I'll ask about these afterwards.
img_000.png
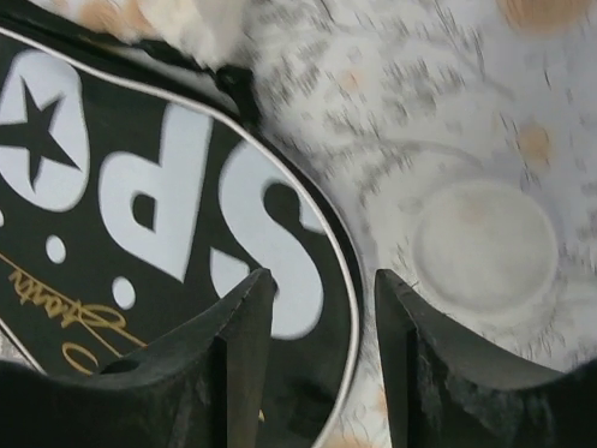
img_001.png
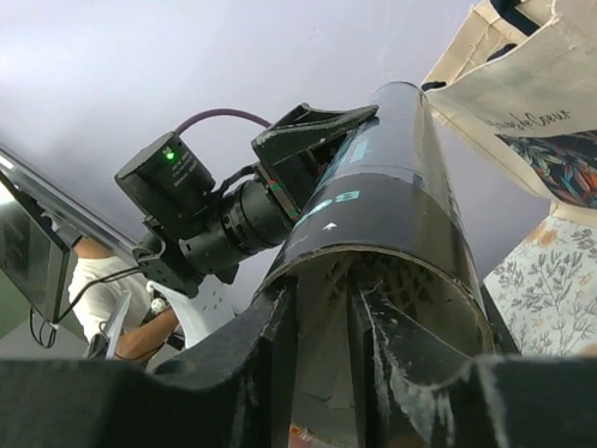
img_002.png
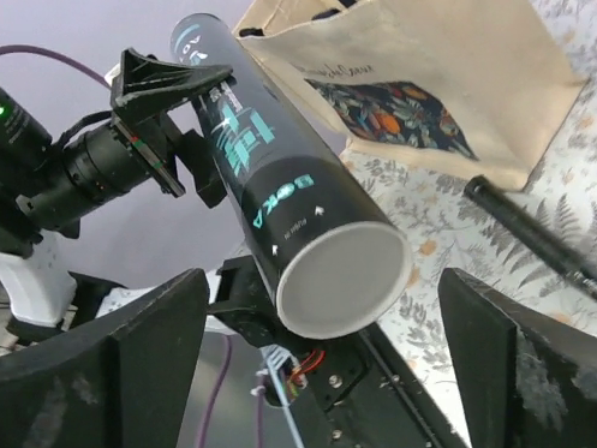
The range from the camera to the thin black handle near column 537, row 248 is 406 millimetres.
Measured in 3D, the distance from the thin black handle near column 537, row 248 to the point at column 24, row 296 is 534 millimetres.
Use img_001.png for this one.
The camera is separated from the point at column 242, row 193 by 373 millimetres.
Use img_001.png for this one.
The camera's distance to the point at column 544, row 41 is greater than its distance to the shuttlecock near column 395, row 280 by 109 millimetres.
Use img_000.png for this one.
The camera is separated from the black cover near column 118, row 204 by 297 millimetres.
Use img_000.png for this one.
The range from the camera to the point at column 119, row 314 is 311 millimetres.
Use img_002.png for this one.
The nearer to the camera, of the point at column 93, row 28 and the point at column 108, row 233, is the point at column 93, row 28.
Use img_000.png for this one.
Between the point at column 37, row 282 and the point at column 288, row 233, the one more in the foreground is the point at column 288, row 233.
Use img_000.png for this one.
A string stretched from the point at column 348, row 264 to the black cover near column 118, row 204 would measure 155 millimetres.
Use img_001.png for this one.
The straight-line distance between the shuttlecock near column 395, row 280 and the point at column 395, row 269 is 4 millimetres.
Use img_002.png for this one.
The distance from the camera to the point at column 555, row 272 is 397 millimetres.
